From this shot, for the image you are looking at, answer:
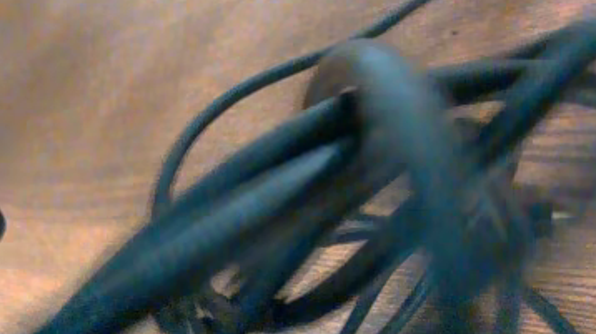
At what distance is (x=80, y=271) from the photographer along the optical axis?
37.9 centimetres

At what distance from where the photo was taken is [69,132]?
1.485 feet

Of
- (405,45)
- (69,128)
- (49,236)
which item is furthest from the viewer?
(69,128)

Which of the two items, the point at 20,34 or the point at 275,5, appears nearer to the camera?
the point at 275,5

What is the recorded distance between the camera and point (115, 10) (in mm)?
459

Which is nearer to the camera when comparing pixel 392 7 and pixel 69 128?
pixel 392 7

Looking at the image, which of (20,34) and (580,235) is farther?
(20,34)

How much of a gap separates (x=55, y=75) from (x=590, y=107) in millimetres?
461

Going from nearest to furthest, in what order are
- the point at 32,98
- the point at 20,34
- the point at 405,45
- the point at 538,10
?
the point at 538,10 < the point at 405,45 < the point at 32,98 < the point at 20,34

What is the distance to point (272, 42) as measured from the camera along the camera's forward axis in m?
0.32

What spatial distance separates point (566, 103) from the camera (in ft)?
0.68

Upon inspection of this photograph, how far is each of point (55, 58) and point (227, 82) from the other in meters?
0.28

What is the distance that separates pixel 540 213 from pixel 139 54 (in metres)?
0.32

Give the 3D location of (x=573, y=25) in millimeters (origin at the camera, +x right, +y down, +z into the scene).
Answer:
(101, -52, 214)

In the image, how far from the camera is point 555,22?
0.22m

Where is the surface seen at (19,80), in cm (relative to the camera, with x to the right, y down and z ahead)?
(-30.7, -9.6, 56.8)

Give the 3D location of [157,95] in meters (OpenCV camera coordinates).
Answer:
(-0.101, -0.051, 0.381)

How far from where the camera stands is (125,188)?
373mm

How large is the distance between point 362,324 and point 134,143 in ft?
0.75

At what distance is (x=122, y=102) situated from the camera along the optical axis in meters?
0.41

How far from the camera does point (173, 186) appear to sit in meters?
0.34

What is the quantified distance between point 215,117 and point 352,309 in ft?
0.50

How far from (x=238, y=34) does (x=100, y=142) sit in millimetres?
152
